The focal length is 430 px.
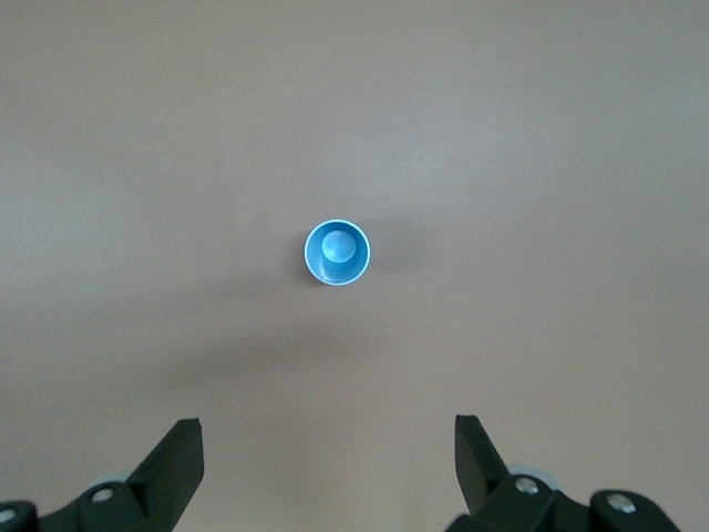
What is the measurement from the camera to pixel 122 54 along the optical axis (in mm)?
576

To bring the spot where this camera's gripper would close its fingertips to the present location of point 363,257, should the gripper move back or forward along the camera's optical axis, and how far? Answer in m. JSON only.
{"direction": "forward", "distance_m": 0.401}

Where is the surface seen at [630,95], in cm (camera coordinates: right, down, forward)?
(37.5, -23.6, 58.2)

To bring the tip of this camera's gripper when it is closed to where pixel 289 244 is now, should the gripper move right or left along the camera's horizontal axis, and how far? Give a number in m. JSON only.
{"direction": "left", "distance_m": 0.085}

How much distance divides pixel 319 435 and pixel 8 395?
1.555ft

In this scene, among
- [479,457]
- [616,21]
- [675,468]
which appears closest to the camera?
[479,457]

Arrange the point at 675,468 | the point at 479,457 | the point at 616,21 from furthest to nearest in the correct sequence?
the point at 675,468, the point at 616,21, the point at 479,457

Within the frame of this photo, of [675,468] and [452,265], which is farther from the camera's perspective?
[675,468]

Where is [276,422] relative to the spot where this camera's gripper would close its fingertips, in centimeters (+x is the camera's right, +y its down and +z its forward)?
(-11.2, 17.5, 48.4)

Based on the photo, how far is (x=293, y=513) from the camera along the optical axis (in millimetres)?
669

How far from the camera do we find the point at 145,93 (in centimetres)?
58.3

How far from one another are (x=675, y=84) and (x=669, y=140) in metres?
0.07

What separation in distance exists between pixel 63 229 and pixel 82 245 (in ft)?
0.11

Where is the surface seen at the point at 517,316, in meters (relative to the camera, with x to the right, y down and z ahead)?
(0.234, 0.071, 0.625)

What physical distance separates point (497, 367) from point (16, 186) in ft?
2.43

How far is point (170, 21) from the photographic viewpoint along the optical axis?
570 mm

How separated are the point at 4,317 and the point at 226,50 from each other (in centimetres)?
50.5

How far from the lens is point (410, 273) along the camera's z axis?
0.62 meters

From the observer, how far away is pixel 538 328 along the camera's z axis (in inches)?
24.70

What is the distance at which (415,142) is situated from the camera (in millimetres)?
590

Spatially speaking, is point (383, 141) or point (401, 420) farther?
point (401, 420)

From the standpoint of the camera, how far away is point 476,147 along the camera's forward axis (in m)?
0.59

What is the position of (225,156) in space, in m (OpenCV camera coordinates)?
(-0.183, -0.154, 0.595)

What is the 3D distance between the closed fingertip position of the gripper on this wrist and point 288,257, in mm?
465

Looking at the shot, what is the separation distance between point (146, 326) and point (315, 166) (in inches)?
13.37

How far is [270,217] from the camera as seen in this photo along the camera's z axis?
606 millimetres

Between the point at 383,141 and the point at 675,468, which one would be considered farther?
the point at 675,468
